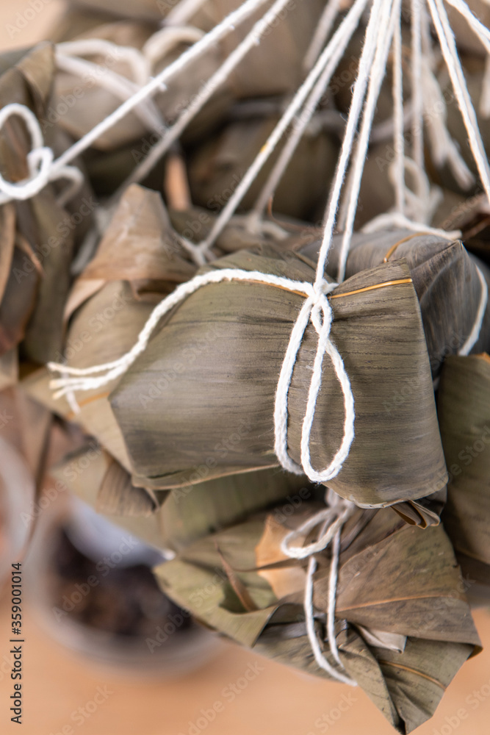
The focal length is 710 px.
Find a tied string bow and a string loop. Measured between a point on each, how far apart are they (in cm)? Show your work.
Tied string bow: at (305, 315), depth ≈ 17.1 cm
String loop: at (308, 552), depth ≈ 20.1 cm
Gap in the image plane ≈ 6.5 cm
Depth gap = 20.1 - 17.1 = 3.0 cm
Straight-line distance = √(gap in the image plane² + depth gap²) = √(6.5² + 3.0²) = 7.2 cm
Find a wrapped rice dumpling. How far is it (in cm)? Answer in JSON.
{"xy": [242, 370], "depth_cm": 18.0}
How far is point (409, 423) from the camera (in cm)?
16.9
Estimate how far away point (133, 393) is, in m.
0.194
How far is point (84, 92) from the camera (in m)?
0.268
